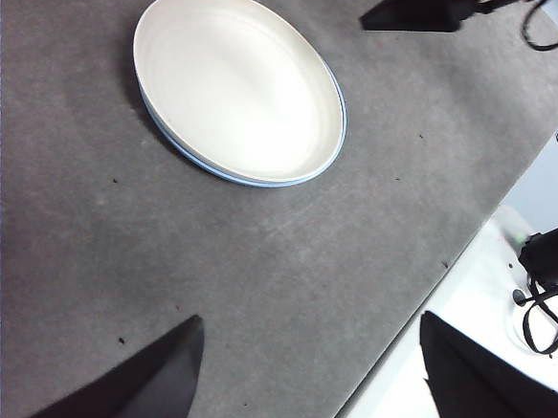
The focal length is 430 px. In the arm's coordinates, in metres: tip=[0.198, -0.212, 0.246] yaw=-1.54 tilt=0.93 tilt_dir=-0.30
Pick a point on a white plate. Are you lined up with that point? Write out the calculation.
White plate: pixel (238, 82)
Where the gripper would land if it went straight down: (187, 407)
Gap right in the image ~ 0.008 m
Gap up in the image ~ 0.296 m
Image right, in the arm's axes = (cos(yaw), sin(yaw)) = (cos(-1.54), sin(-1.54)) = (0.031, -1.000)
Image up, in the arm's axes = (-sin(yaw), cos(yaw)) = (1.000, 0.031)
Move = gap right * image right + gap up * image up = 0.008 * (0.031, -1.000) + 0.296 * (1.000, 0.031) = (0.296, 0.001) m
Goal = tip + move = (0.198, -0.212) + (0.296, 0.001) = (0.494, -0.211) m
Distance to move = sqrt(0.296**2 + 0.001**2) = 0.296 m
Lined up (within 0.02 m)? 0.296 >= 0.02, so no
